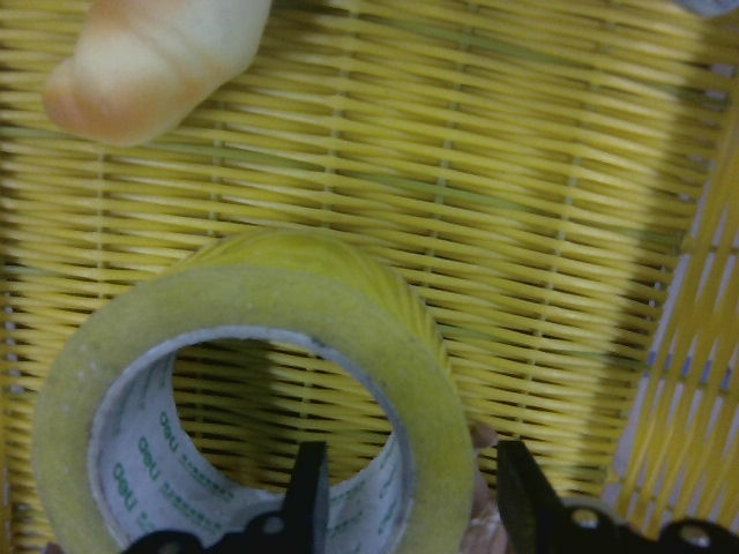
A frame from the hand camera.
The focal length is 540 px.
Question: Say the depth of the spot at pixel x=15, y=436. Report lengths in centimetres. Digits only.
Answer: 18.3

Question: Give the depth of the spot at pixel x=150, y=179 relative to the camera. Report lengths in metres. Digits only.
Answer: 0.162

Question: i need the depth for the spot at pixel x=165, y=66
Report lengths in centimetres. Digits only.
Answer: 12.4

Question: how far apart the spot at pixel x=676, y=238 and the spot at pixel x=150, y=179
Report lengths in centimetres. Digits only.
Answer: 16.3

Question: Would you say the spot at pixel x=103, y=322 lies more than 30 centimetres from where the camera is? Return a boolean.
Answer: false

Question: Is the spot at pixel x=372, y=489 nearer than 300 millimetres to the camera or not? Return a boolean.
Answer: true

